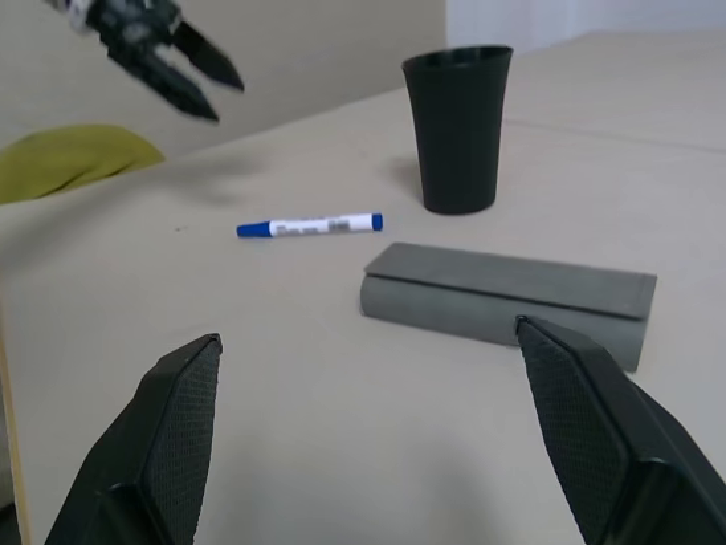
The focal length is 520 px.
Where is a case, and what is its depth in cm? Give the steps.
Location: (509, 302)
Edges: (367, 266), (646, 324)
Size in the image = sqrt((646 - 367)**2 + (324 - 266)**2) = 285 px
Real size ~ 15.2 cm
Distance = focal length * real size / size in the image = 520 * 15.2 / 285 = 27.7 cm
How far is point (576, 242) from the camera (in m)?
0.359
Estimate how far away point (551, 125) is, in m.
0.584
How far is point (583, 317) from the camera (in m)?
0.252
